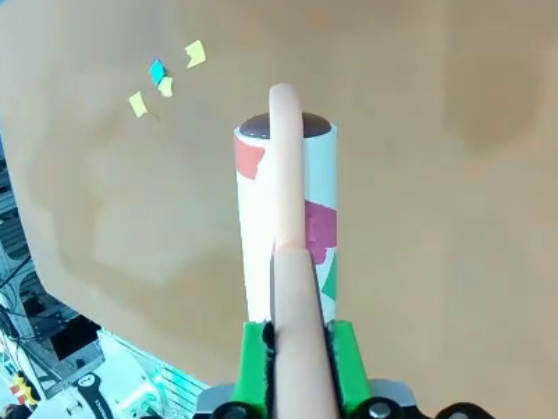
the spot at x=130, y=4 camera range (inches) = 20.6
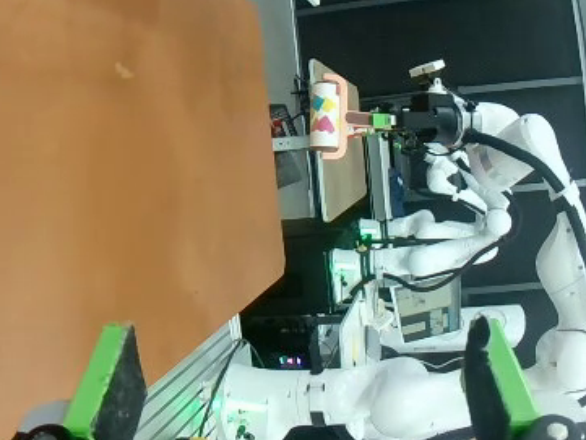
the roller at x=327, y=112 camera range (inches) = 35.6
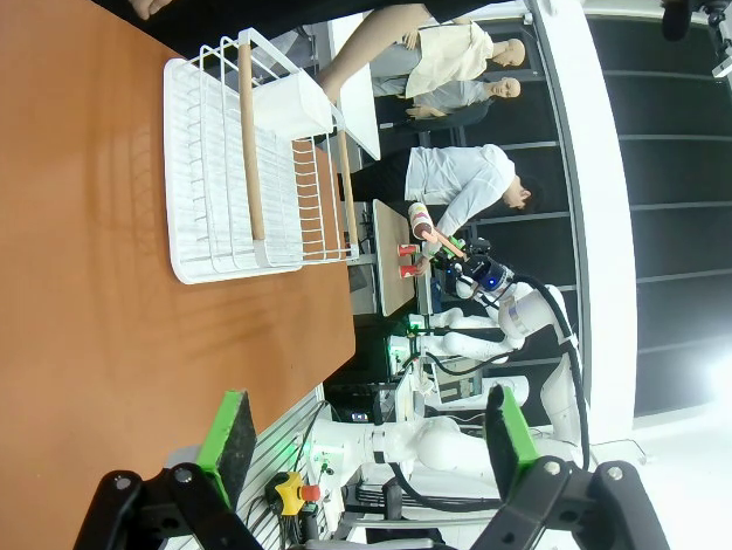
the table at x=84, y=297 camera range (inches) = 13.3
